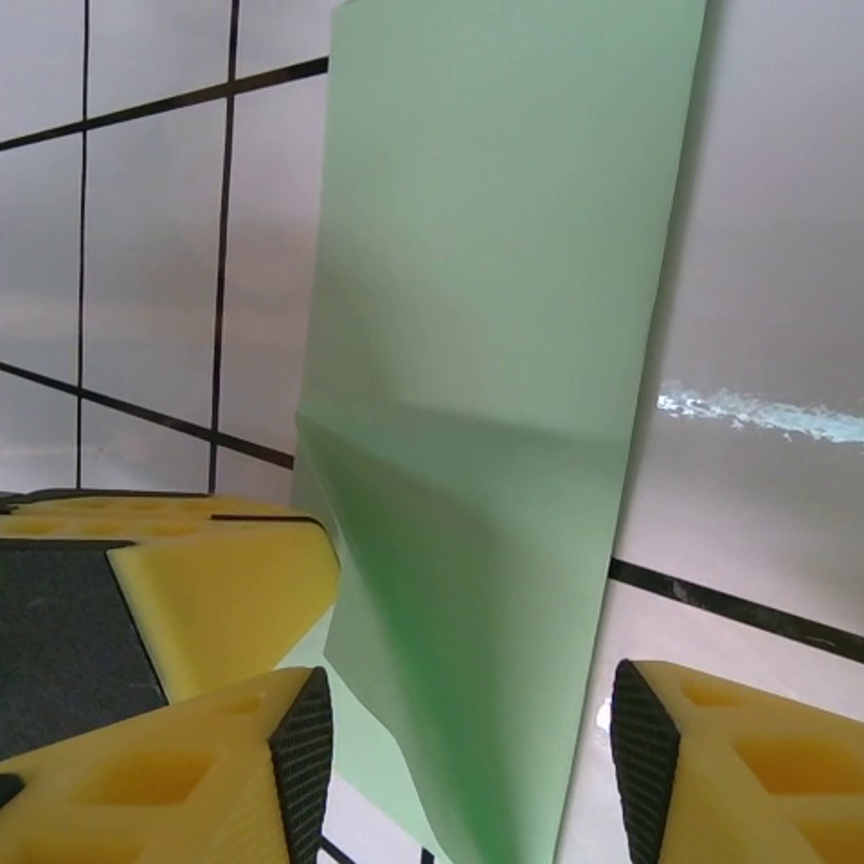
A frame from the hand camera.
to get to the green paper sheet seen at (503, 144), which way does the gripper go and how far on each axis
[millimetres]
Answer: Right 7 millimetres; up 62 millimetres; forward 83 millimetres
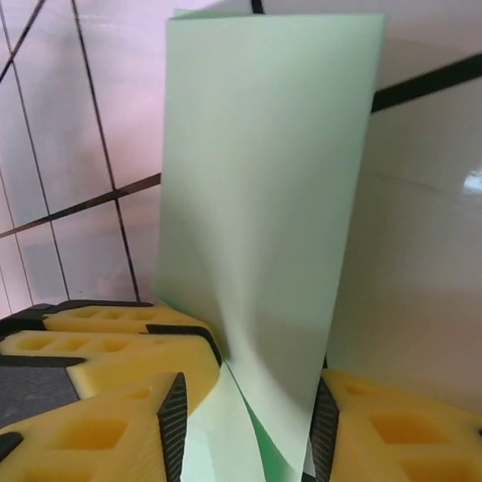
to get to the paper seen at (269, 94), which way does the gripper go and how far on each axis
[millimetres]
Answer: Right 5 millimetres; up 62 millimetres; forward 32 millimetres
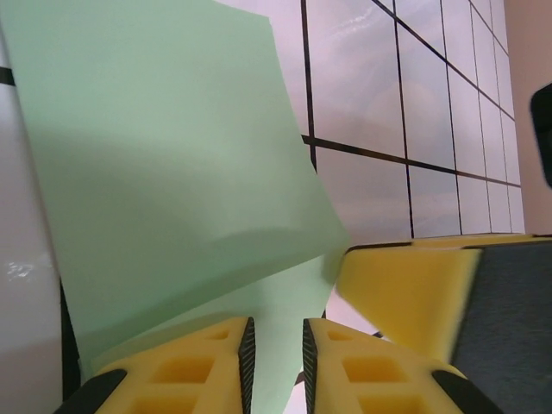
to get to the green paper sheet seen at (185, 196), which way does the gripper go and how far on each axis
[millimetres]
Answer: Left 30 millimetres; up 28 millimetres; forward 30 millimetres
